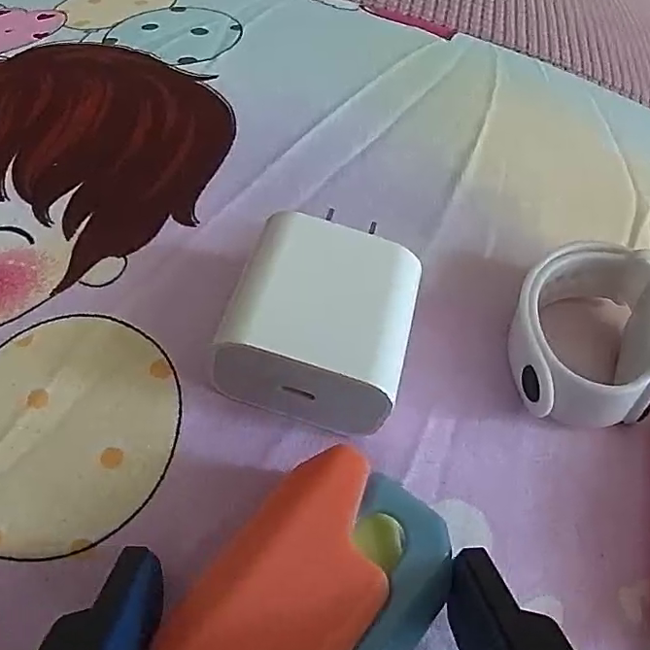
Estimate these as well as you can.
Q1. If you swept your gaze across the photo from one side edge to the other, which edge, left or right, should you start from to reach the white smartwatch as early as possible?
A1. Right.

Q2. Splitting the picture with one vertical line so the white charger and the white smartwatch land on different sides, which side gets the white charger: right or left?
A2. Left.

